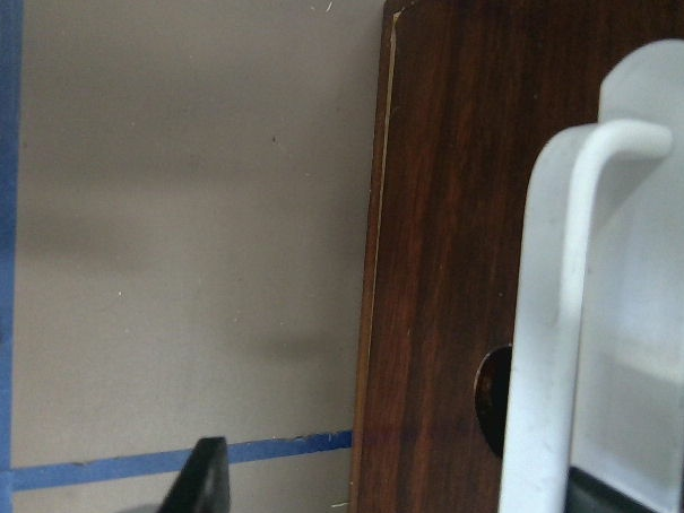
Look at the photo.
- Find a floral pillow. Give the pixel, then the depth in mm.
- I don't see the floral pillow anywhere in the frame.
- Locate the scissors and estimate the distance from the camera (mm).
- This photo doesn't show any scissors.
- Where in the image can you see a white bar handle?
- (560,321)
